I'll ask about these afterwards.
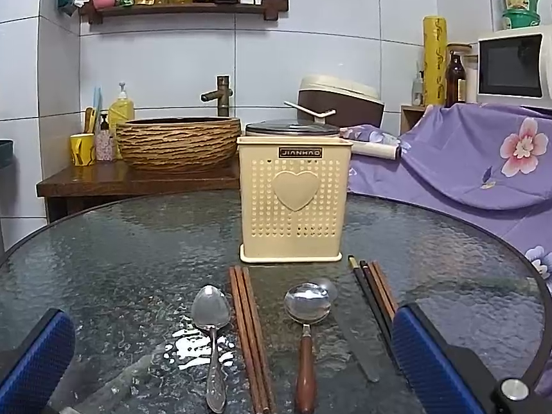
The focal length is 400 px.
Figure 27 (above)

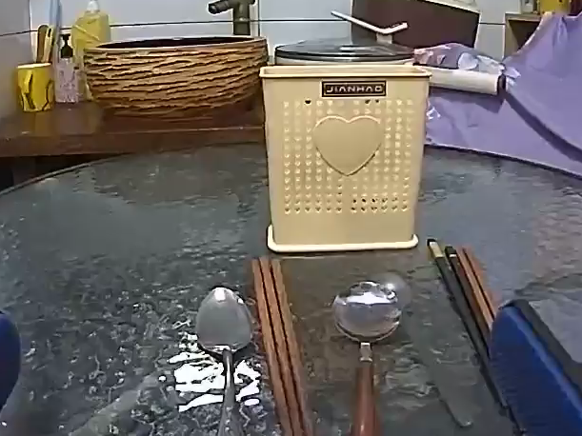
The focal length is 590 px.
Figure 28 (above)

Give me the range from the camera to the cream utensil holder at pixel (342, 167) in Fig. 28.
Close to 19.3 inches.

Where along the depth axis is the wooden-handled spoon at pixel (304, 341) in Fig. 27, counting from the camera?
The depth is 12.4 inches.

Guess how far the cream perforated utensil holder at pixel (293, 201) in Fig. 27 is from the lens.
Close to 19.2 inches.

